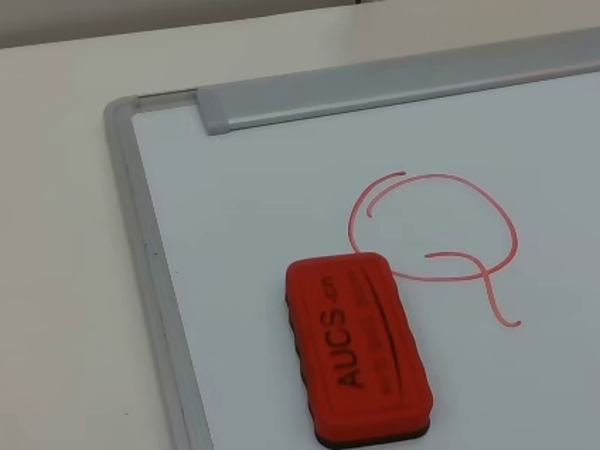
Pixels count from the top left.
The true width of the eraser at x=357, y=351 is 0.059 m.
